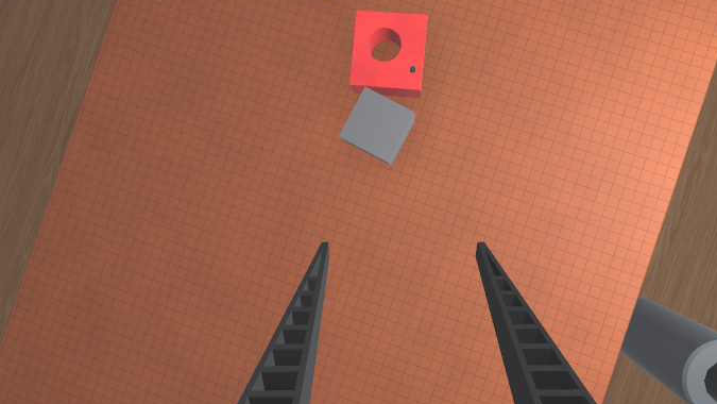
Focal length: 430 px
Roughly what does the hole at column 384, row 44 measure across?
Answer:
3.8 centimeters
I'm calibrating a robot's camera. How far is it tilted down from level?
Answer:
82 degrees
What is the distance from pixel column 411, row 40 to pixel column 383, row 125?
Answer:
10.2 centimeters
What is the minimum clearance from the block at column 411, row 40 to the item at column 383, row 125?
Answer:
0.5 centimeters
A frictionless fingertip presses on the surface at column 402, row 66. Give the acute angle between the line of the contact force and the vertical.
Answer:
0 degrees
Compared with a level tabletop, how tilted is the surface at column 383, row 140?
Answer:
0 degrees
